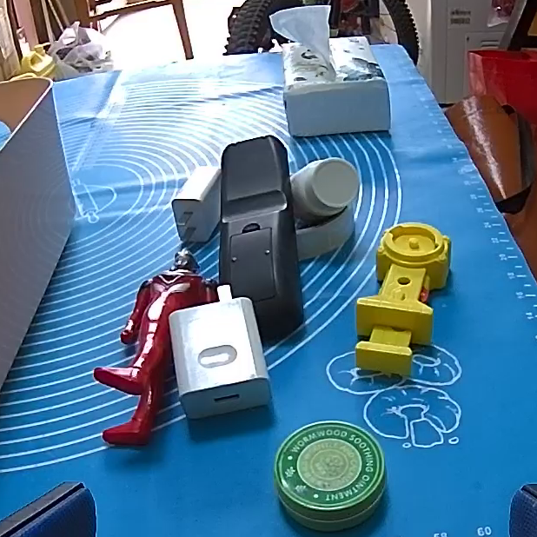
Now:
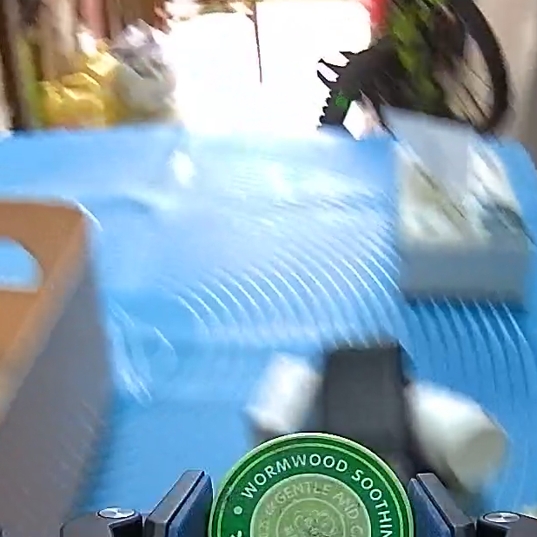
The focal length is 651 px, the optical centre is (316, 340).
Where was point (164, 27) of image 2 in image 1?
[95, 26]
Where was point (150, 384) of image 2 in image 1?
[101, 213]
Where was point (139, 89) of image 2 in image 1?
hidden
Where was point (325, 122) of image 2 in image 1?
[233, 53]
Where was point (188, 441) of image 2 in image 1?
[131, 238]
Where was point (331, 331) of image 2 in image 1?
hidden
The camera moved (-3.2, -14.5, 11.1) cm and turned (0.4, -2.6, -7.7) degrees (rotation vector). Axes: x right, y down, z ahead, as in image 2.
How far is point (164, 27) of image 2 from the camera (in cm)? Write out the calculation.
In image 1: (95, 26)
Lens distortion: too large to triangulate
Depth ≈ 192.1 cm
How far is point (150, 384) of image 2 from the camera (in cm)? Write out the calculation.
In image 1: (101, 213)
Lens distortion: too large to triangulate
Depth ≈ 39.1 cm
